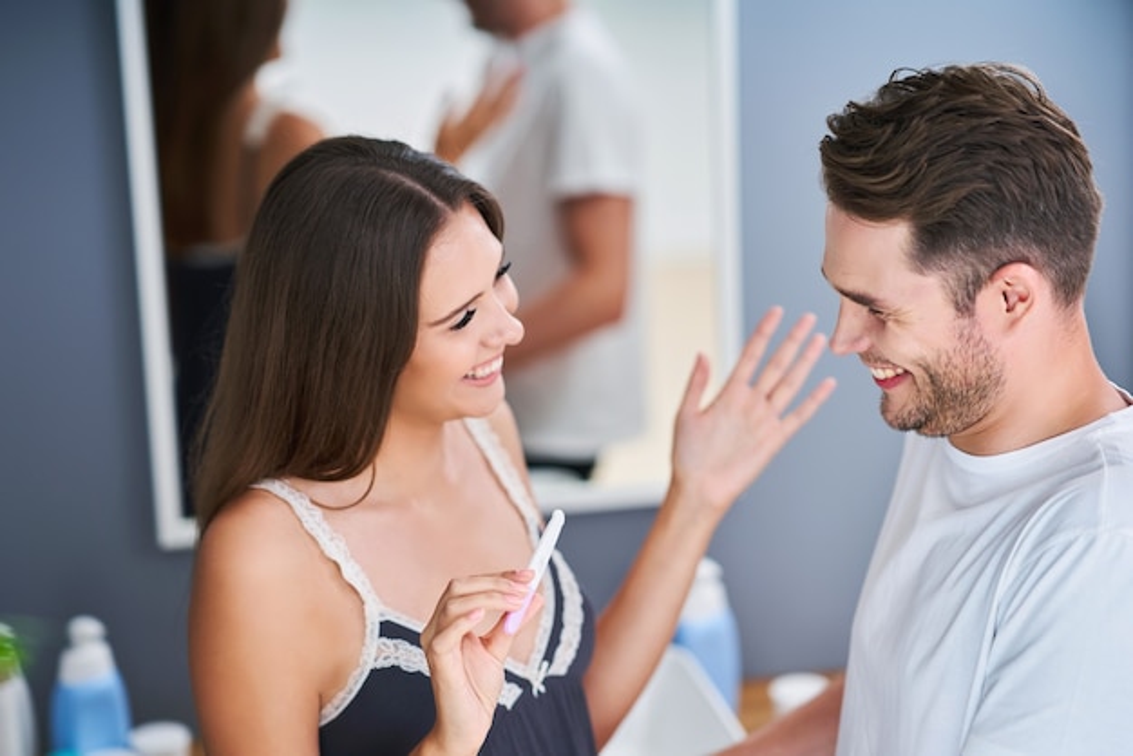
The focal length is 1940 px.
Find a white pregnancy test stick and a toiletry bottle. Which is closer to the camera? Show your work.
White pregnancy test stick: pixel (538, 568), depth: about 147.9 cm
Toiletry bottle: pixel (712, 632), depth: about 230.1 cm
Depths: 147.9 < 230.1
Answer: white pregnancy test stick
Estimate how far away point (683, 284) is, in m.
2.405
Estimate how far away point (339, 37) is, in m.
2.240
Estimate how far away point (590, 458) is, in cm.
242.7
